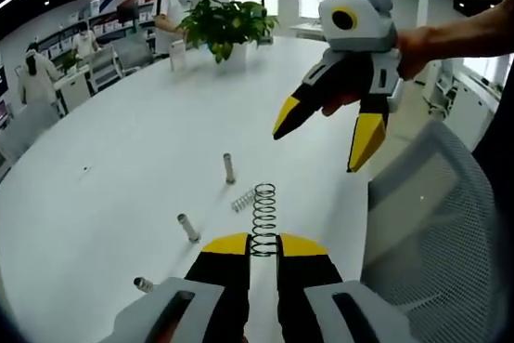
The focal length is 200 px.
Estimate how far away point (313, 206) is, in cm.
28.2
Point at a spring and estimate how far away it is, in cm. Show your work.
Location: (246, 200)
Opposite edges: (232, 209), (254, 193)
Size in the image = sqrt((254 - 232)^2 + (209 - 193)^2) = 27 px
Real size ≈ 4.1 cm
Distance = focal length * real size / size in the image = 200 * 4.1 / 27 = 30.4 cm
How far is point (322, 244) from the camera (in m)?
0.23
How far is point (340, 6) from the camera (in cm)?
14.1
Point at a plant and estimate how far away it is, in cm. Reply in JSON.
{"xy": [217, 23], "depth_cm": 59.6}
